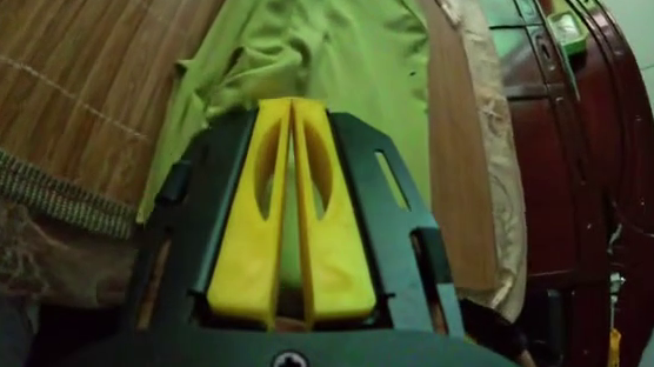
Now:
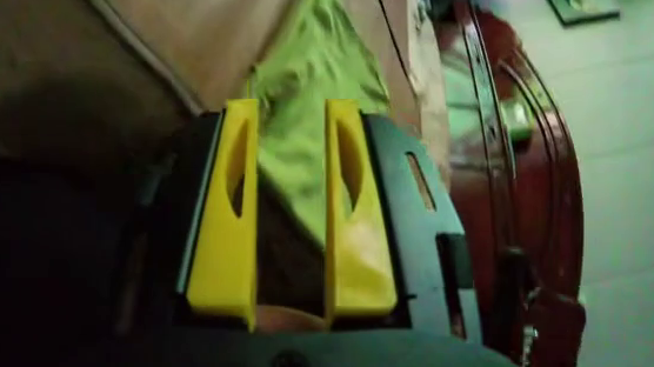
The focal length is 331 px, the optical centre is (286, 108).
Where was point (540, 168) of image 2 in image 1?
[603, 86]
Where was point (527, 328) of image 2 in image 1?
[613, 275]
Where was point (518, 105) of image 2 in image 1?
[565, 16]
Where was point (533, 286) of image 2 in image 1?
[615, 224]
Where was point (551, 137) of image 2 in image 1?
[607, 47]
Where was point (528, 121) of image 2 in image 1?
[580, 33]
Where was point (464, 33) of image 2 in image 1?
out of view
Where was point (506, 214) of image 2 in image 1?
[576, 144]
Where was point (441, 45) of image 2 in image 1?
out of view
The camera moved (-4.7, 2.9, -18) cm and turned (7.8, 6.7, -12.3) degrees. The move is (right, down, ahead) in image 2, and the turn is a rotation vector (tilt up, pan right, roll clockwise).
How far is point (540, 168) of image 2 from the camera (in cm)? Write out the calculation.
In image 1: (603, 86)
Lens distortion: too large to triangulate
Depth ≈ 141.2 cm
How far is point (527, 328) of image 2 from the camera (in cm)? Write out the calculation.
In image 1: (613, 275)
Lens distortion: too large to triangulate
Depth ≈ 95.5 cm
